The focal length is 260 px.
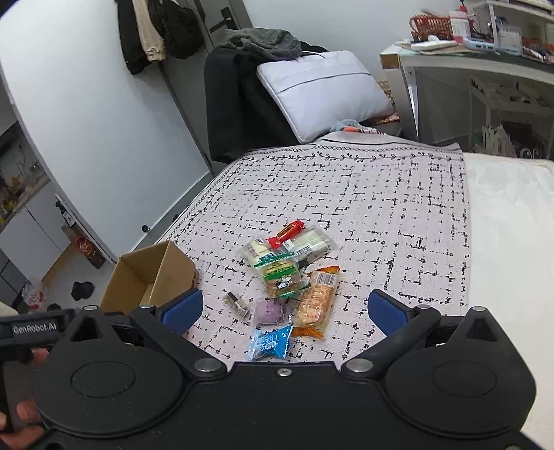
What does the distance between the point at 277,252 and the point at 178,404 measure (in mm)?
385

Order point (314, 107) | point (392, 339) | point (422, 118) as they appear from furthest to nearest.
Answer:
point (422, 118), point (314, 107), point (392, 339)

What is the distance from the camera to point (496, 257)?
0.280m

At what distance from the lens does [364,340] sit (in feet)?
0.910

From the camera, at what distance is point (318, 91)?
66.2 centimetres

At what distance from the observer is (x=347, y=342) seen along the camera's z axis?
0.283 m

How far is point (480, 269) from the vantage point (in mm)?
280

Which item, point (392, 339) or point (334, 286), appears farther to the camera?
point (334, 286)

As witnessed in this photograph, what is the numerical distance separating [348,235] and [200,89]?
136.1 cm

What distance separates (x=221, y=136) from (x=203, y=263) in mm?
425

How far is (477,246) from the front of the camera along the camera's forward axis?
30.5 cm

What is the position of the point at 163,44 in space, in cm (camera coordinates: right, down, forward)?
(-64.1, -97.1, 100.1)

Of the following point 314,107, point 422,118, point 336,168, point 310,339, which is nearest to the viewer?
point 310,339

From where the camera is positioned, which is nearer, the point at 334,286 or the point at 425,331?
the point at 425,331

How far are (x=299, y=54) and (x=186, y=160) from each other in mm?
1192

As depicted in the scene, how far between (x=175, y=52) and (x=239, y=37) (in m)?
0.629

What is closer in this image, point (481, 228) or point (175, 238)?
point (481, 228)

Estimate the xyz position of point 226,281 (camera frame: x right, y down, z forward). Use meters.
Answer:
(-0.102, 0.093, 0.440)

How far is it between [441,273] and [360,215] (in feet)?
0.582

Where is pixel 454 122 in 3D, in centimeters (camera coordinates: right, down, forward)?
(64.4, -40.3, 76.9)

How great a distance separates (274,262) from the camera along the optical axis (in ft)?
1.231

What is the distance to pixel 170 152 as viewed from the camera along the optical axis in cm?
152.5

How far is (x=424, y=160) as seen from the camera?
1.532 feet
